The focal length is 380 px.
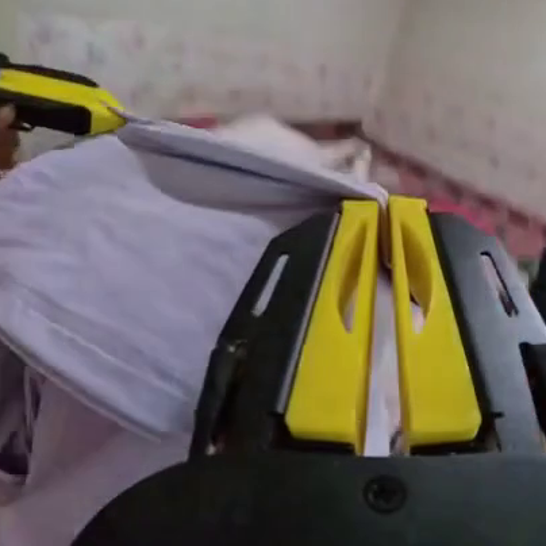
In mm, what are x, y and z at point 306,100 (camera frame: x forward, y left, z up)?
(2751, -214, 1325)

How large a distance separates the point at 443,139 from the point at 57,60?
9.169 feet

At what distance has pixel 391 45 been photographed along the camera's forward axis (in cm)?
283.6

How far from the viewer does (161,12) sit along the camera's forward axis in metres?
1.843

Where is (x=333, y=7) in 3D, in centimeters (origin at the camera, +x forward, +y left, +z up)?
(237.3, -35.3, 197.1)

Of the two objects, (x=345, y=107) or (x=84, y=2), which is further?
(x=345, y=107)

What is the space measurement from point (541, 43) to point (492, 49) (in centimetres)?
39.9

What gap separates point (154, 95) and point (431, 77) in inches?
86.23

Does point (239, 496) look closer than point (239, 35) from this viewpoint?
Yes

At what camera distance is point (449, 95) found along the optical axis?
2598mm

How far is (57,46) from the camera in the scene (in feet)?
5.408

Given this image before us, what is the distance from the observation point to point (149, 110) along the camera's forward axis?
214.2 cm

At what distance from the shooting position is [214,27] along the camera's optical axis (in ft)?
6.744

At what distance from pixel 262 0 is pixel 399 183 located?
1548mm

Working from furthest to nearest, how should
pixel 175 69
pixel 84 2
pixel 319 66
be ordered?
1. pixel 319 66
2. pixel 175 69
3. pixel 84 2

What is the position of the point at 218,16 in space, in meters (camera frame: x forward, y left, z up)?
(2.025, 0.426, 1.529)

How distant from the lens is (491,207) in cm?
234.0

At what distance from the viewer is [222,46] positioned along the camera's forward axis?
2160mm

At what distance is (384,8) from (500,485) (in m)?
3.478

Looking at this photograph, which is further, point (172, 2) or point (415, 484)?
point (172, 2)

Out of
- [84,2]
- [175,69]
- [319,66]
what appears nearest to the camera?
[84,2]

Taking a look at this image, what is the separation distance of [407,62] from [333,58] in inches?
28.72

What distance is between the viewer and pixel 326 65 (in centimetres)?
264.4
